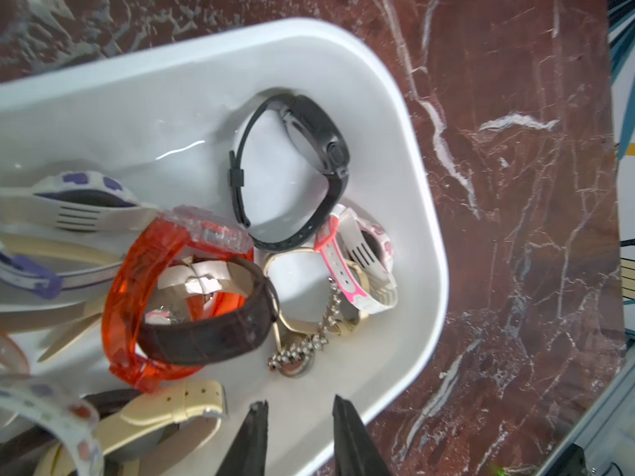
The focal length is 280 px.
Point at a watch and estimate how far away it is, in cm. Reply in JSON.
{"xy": [74, 201], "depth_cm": 11.6}
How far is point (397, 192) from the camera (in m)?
0.152
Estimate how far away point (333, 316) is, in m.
0.173
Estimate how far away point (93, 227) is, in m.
0.128
